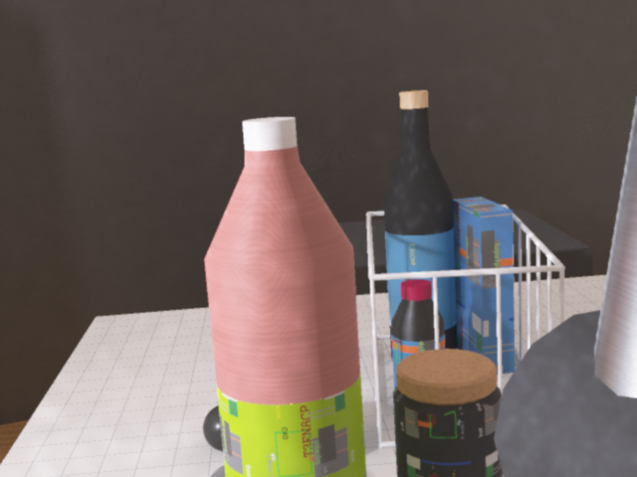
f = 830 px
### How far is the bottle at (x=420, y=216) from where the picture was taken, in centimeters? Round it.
89 cm from the camera.

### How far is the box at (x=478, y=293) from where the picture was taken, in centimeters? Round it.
88 cm from the camera.

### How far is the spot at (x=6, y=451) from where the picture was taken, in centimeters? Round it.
262 cm from the camera.

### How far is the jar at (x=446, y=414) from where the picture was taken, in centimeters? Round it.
54 cm from the camera.

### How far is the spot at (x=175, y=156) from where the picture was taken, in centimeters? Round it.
284 cm from the camera.

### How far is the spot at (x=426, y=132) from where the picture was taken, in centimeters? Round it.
89 cm from the camera.

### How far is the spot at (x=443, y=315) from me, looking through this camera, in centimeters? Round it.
92 cm or so.

